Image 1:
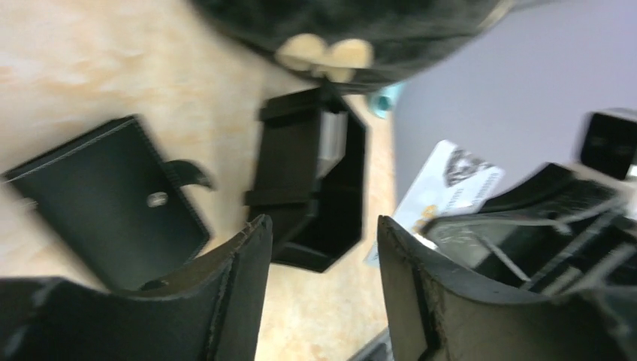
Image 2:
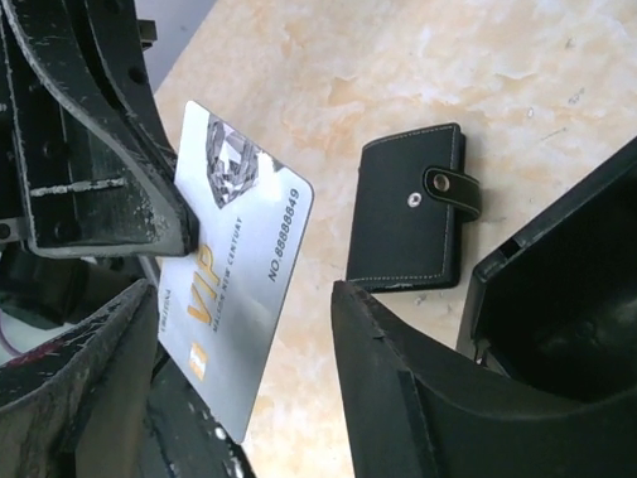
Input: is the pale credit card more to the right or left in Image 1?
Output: right
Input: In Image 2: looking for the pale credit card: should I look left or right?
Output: left
